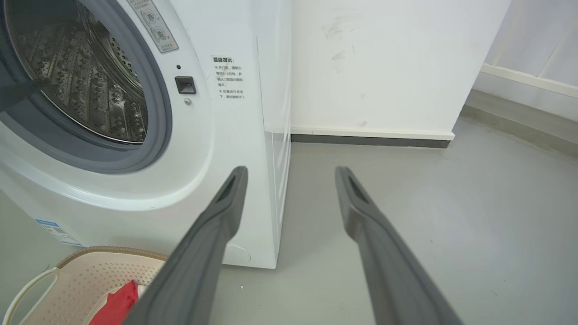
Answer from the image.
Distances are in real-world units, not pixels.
**dist the spot at <130, 297> to the spot at <271, 177>? Use a full sentence.**
Taking depth into account, the spot at <130, 297> and the spot at <271, 177> are 43.3cm apart.

**Give an estimate of the distance between the spot at <270, 80> and the spot at <156, 211>. Use a full sentence.**
The estimated distance from the spot at <156, 211> to the spot at <270, 80> is 33.0cm.

**Please tell me the depth of the spot at <130, 297> as seen from the camera. Use a full sentence.**
The z-distance from the camera to the spot at <130, 297> is 47.2cm.

